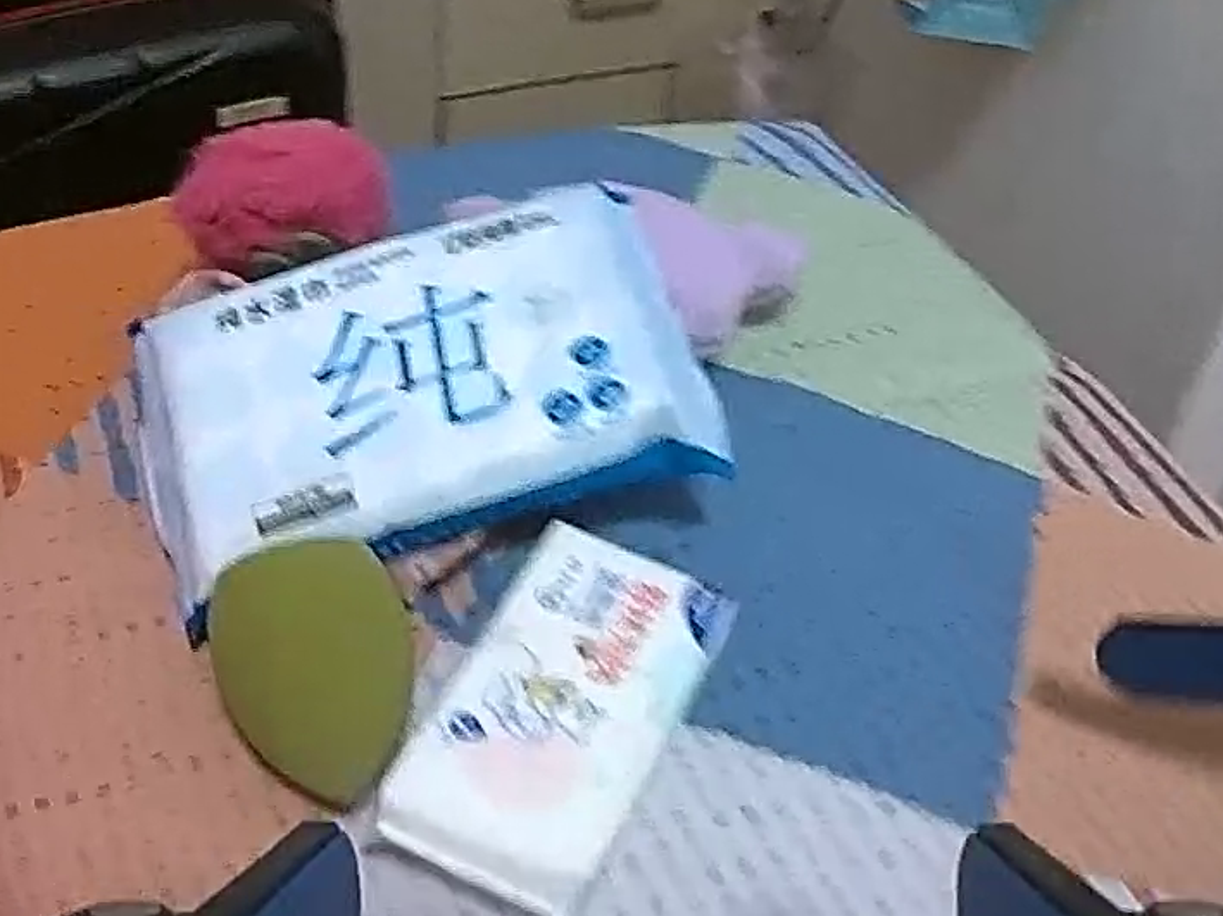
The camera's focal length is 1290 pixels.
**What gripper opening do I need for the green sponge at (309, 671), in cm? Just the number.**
4.0

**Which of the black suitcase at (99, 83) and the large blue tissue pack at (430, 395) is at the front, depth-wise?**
large blue tissue pack

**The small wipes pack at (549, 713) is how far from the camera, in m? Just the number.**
0.242

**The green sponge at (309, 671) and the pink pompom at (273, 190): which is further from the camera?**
pink pompom

